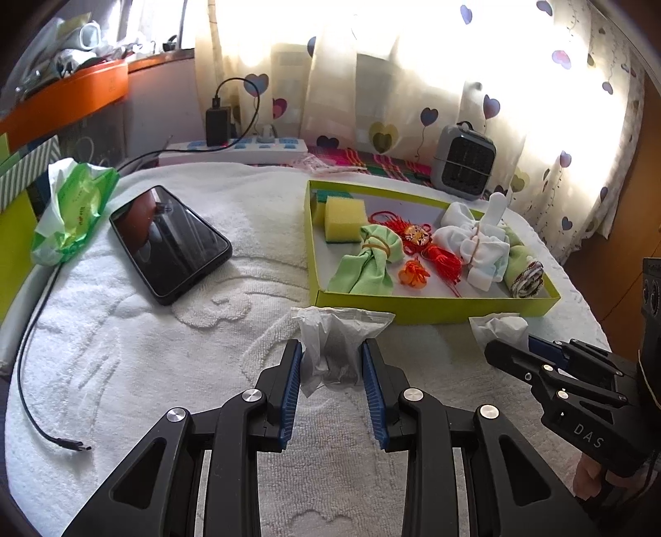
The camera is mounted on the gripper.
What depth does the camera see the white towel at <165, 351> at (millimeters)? 136
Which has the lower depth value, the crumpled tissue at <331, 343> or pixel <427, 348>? crumpled tissue at <331, 343>
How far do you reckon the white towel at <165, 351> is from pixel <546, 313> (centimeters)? 38.4
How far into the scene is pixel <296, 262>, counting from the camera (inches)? 8.3
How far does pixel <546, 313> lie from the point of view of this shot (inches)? 8.9
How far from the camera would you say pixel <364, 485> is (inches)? 4.1
